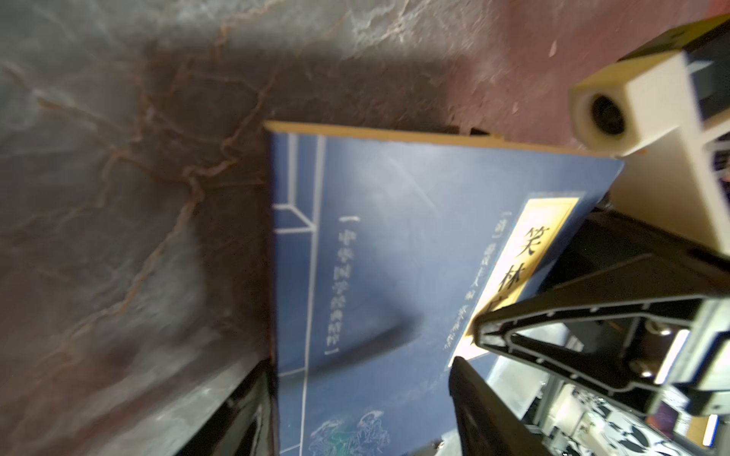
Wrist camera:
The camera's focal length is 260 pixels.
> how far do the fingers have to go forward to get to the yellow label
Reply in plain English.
Roughly 3.5 cm.
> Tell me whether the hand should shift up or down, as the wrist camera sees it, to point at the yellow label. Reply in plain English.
Shift up, then it points at the yellow label.
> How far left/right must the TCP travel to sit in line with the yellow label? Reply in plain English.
Should be 7.7 cm right.
